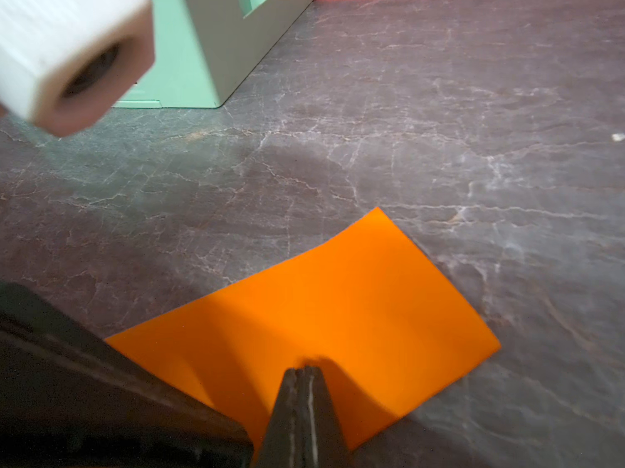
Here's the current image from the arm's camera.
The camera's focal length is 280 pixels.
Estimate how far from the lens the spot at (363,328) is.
11.0 cm
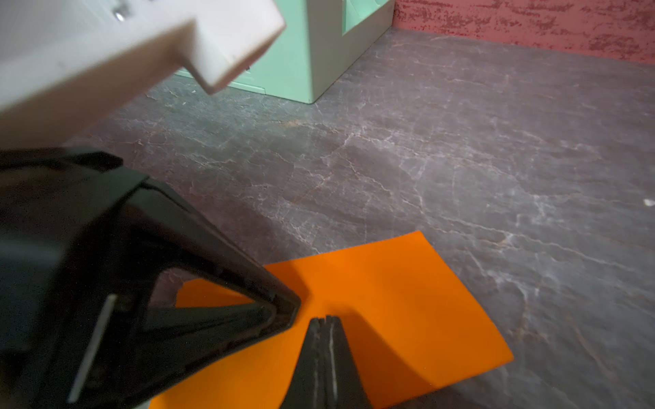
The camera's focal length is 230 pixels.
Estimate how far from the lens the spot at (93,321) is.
5.6 cm
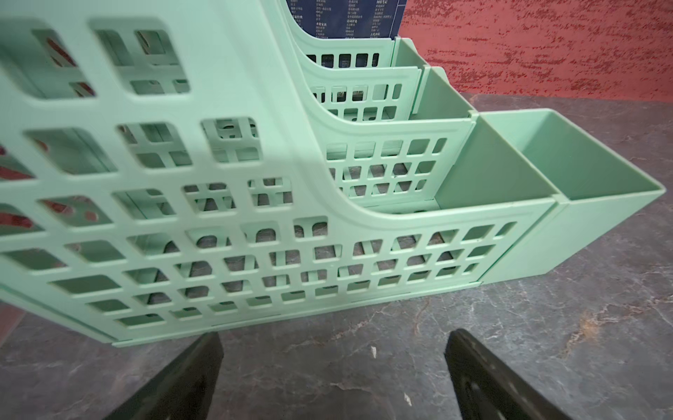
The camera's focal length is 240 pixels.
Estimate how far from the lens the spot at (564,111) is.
36.6 cm
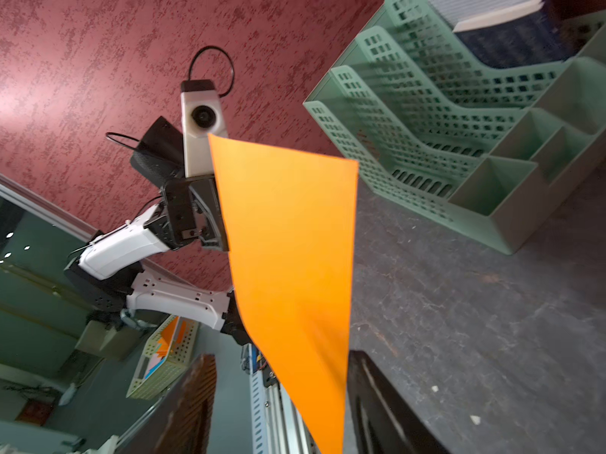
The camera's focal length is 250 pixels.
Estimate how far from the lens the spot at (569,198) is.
38.1 cm
